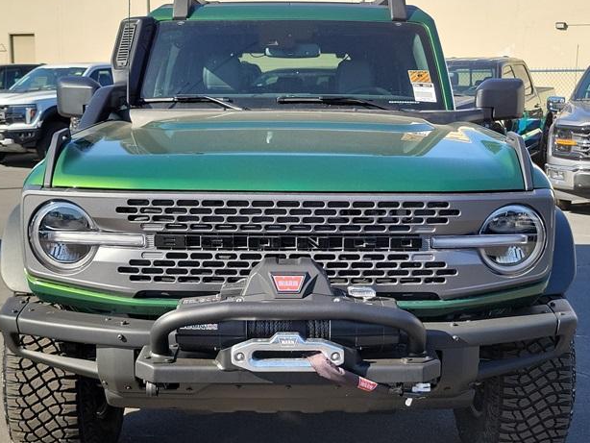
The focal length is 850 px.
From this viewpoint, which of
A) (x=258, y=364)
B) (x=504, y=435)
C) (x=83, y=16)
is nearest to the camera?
(x=258, y=364)

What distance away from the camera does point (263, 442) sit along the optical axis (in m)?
4.00

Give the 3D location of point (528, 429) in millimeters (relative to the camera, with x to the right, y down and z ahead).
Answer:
(913, 813, 3338)

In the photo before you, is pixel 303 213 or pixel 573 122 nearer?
pixel 303 213

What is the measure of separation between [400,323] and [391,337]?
128 mm

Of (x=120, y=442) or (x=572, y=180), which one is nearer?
(x=120, y=442)

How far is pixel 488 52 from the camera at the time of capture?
1195 inches

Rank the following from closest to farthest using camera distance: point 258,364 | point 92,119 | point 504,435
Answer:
point 258,364
point 504,435
point 92,119

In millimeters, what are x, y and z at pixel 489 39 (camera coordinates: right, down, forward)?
(6882, -6423, 30123)

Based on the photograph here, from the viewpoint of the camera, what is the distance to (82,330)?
289 cm

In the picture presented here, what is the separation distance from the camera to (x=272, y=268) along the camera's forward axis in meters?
2.81

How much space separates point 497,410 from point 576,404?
132 centimetres

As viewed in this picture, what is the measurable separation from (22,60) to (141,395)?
35761 millimetres

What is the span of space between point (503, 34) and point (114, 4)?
14.4m

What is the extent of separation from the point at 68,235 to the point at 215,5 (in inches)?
94.5

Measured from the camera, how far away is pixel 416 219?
293 centimetres

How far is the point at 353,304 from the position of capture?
2665mm

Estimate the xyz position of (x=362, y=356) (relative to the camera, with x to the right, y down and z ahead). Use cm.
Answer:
(22, 45, 281)

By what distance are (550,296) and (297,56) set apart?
6.77 feet

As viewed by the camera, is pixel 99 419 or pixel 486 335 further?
pixel 99 419

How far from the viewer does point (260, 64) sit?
4566 mm

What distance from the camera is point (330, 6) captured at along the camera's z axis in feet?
16.1

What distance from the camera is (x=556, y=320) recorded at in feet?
9.90
